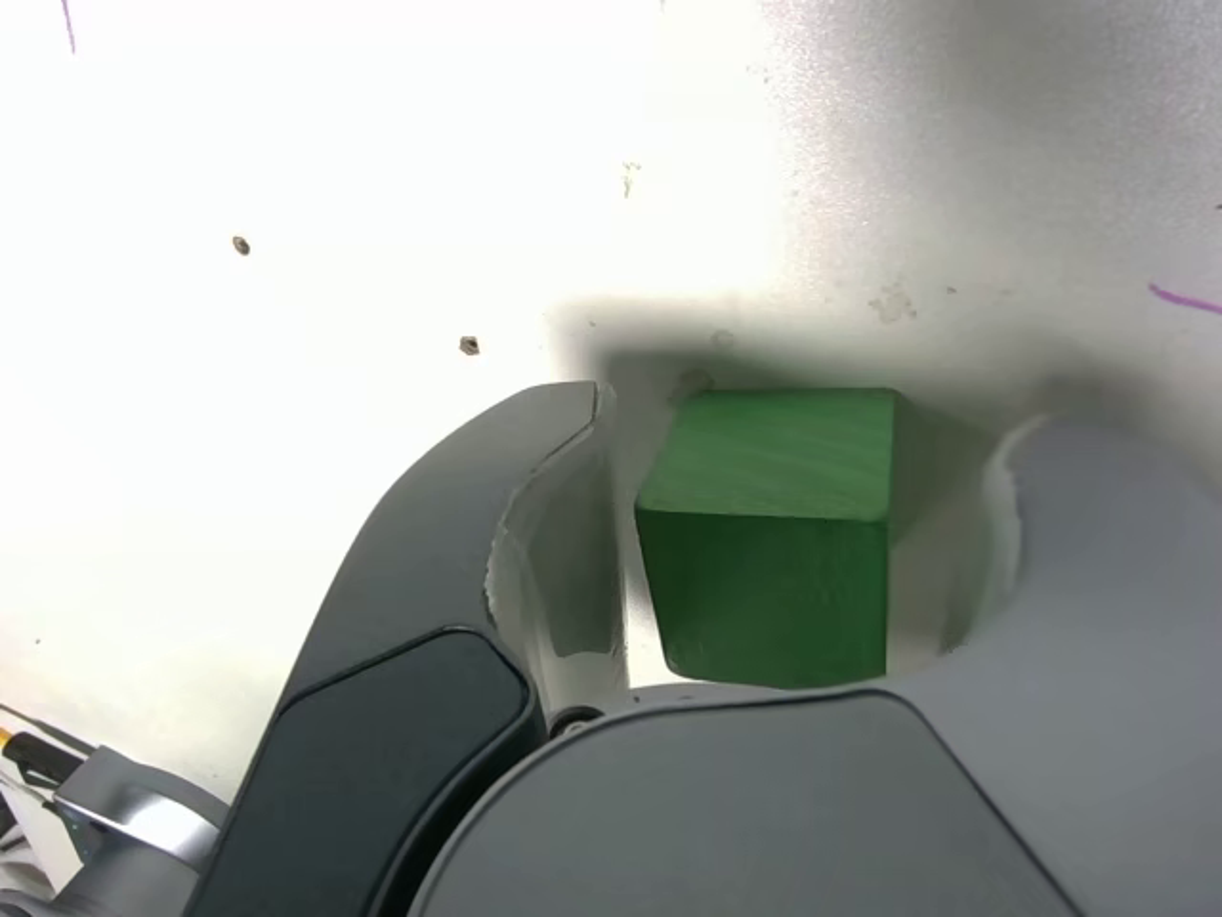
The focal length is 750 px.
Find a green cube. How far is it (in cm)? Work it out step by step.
Position in the image: (766, 497)
Endpoints: (639, 529), (889, 541)
Size in pixels = sqrt((889 - 639)^2 + (541 - 529)^2) = 250 px
Actual size: about 3.9 cm
Depth = focal length * actual size / size in pixels = 750 * 3.9 / 250 = 11.7 cm
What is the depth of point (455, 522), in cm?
8.8
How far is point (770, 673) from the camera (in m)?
0.132
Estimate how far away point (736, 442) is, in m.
0.133
